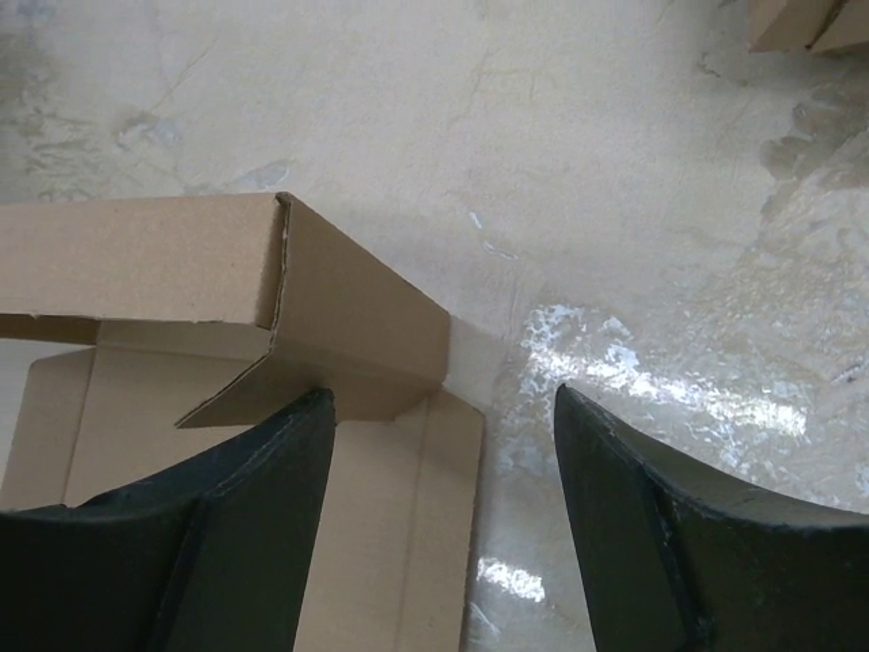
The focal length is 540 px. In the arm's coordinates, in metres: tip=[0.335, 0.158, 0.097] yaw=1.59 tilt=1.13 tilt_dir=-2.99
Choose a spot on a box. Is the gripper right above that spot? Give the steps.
Box: at (212, 309)
Going straight down, the gripper lands at: (493, 420)
Error right in the picture ≈ -0.032 m
Error up in the picture ≈ 0.013 m
Picture right, in the arm's axes = (cos(yaw), sin(yaw)) = (cos(1.59), sin(1.59)) = (-0.019, 1.000)
Picture up, in the arm's axes = (-sin(yaw), cos(yaw)) = (-1.000, -0.019)
Move = error right * picture right + error up * picture up = -0.032 * (-0.019, 1.000) + 0.013 * (-1.000, -0.019) = (-0.012, -0.032) m
Target = tip + move = (0.335, 0.158) + (-0.012, -0.032) = (0.323, 0.126) m
Distance to move = sqrt((-0.012)^2 + (-0.032)^2) = 0.034 m
Lined up (within 0.02 m)? 0.034 >= 0.02, so no
